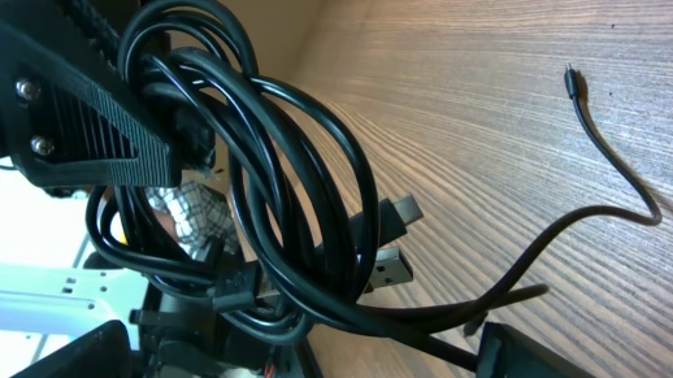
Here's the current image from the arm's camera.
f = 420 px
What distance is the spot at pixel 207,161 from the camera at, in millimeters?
126
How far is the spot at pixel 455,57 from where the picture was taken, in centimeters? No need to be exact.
42
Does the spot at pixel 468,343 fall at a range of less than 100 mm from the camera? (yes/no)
No.
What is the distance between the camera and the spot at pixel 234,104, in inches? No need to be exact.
4
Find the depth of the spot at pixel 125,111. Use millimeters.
117
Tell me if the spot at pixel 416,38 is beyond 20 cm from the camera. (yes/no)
Yes.
